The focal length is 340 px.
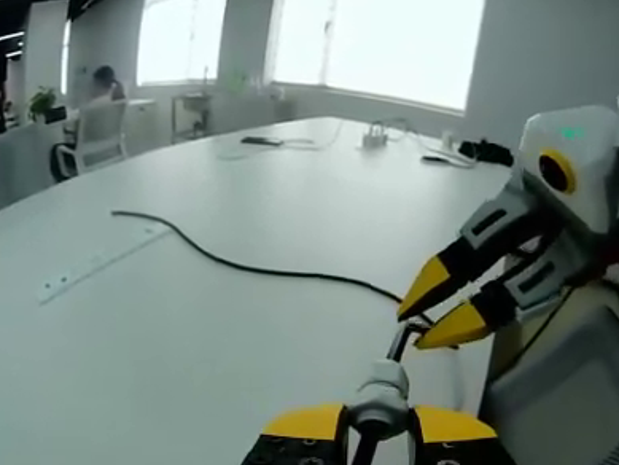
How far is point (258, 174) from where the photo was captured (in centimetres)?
94.7

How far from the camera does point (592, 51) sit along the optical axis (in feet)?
4.581

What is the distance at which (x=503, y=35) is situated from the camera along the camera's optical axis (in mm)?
1763

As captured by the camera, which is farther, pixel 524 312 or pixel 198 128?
pixel 198 128

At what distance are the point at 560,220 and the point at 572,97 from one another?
2.299 meters

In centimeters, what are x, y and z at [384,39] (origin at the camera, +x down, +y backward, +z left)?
(-157.5, -236.1, -52.6)

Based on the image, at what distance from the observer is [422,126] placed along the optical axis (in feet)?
7.728

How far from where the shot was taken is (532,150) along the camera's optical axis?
155 mm

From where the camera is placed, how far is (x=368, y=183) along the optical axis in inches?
36.47

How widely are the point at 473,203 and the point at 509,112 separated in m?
1.586

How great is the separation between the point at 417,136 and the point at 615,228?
1.861 metres

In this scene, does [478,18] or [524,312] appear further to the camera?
[478,18]

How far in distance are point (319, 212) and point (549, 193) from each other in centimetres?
57.4

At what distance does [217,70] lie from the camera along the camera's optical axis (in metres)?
3.341

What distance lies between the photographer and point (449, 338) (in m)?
0.188

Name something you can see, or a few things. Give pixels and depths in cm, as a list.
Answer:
- gland [379, 392]: 10.6 cm

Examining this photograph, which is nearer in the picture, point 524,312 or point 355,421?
point 355,421

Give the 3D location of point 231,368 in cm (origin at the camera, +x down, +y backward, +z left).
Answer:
(14.5, -34.1, 9.0)
